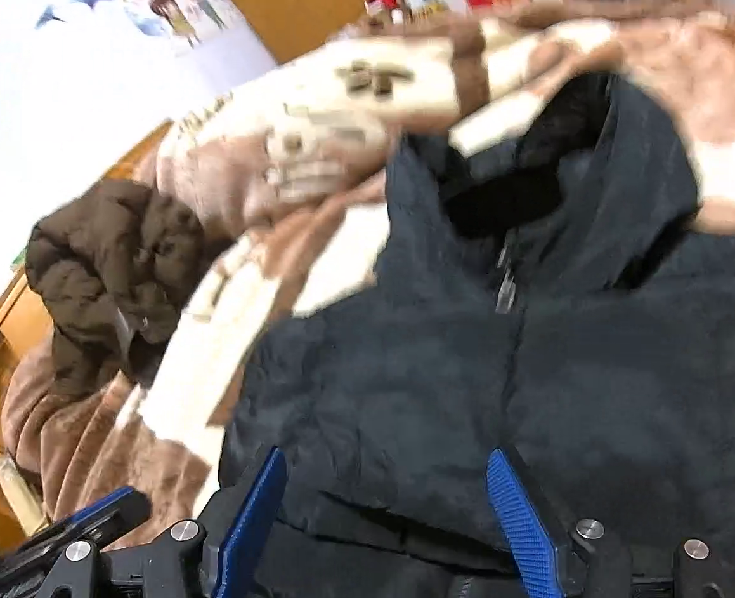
Input: The point at (390, 557) — depth? Tell me briefly.
Output: It's 18.0cm away.
Input: Tell me if the point at (298, 376) is farther away than the point at (167, 86).
Output: no
Input: Estimate depth: the point at (321, 536). Tell me briefly.
Output: Approximately 20.7cm.
